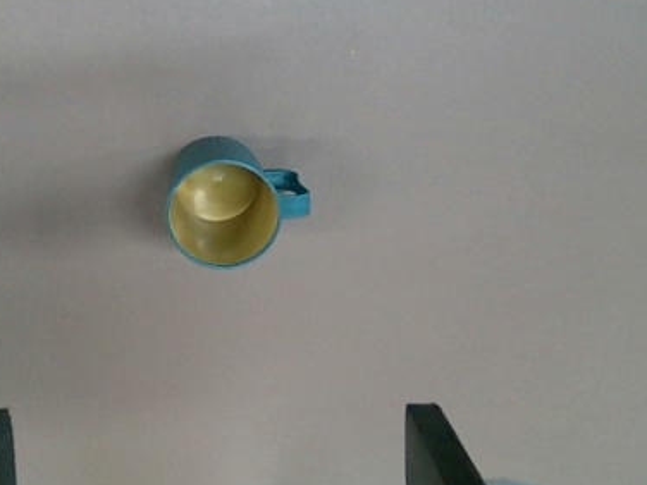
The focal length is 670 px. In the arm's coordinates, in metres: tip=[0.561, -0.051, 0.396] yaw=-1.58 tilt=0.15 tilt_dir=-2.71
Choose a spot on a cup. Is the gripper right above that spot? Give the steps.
Cup: at (227, 203)
Going straight down, the gripper lands at: (203, 128)
Error right in the picture: about 0.019 m
Error up in the picture: about -0.065 m
Picture right, in the arm's axes = (cos(yaw), sin(yaw)) = (cos(-1.58), sin(-1.58)) = (-0.009, -1.000)
Picture up, in the arm's axes = (-sin(yaw), cos(yaw)) = (1.000, -0.009)
Move = error right * picture right + error up * picture up = 0.019 * (-0.009, -1.000) + (-0.065) * (1.000, -0.009) = (-0.065, -0.018) m
Goal = tip + move = (0.561, -0.051) + (-0.065, -0.018) = (0.496, -0.069) m
Length of the move = sqrt((-0.065)^2 + (-0.018)^2) = 0.067 m
Lined up (within 0.02 m)? 0.067 >= 0.02, so no
